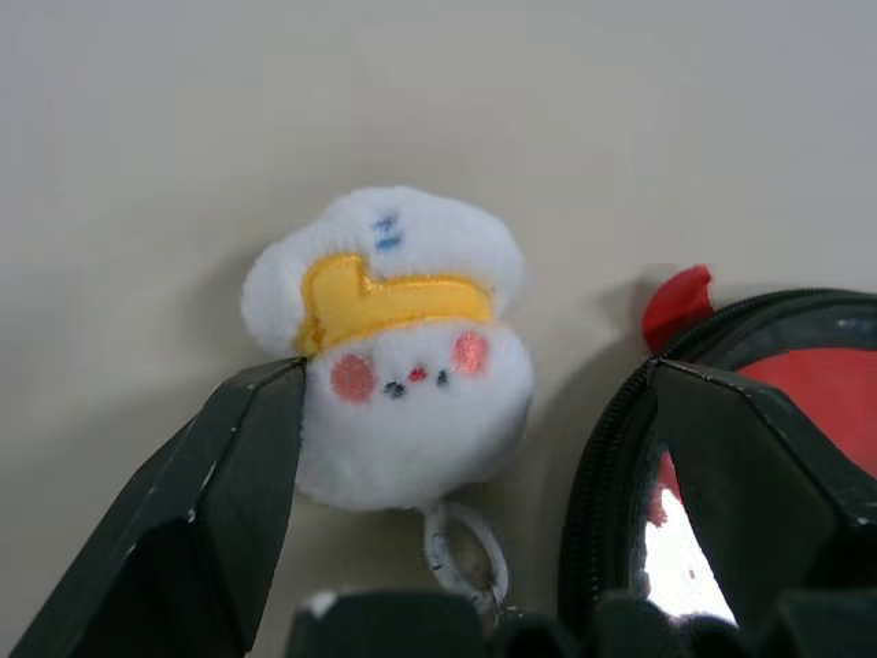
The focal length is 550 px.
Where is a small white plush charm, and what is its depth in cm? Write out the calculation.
Pixel: (391, 291)
Endpoints: (353, 193), (448, 491)
Size in pixels = sqrt((448 - 353)^2 + (491 - 193)^2) = 313 px
Physical size: about 6.3 cm
Distance from the camera = focal length * physical size / size in pixels = 550 * 6.3 / 313 = 11.1 cm
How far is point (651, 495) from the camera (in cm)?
11.7
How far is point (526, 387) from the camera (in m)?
0.109
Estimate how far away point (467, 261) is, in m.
0.111
